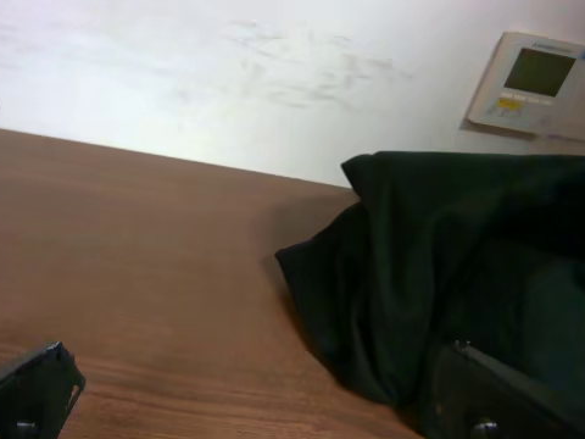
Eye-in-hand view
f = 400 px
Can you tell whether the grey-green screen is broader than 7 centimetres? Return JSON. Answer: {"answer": false}
